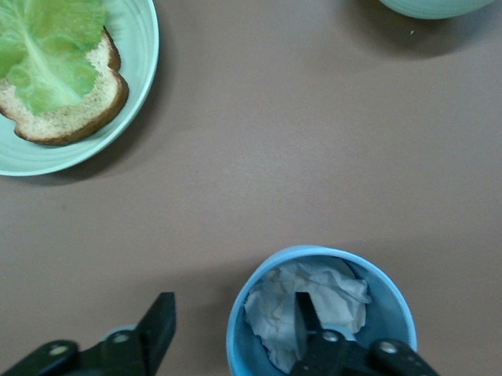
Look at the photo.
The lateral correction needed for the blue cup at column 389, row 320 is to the right.
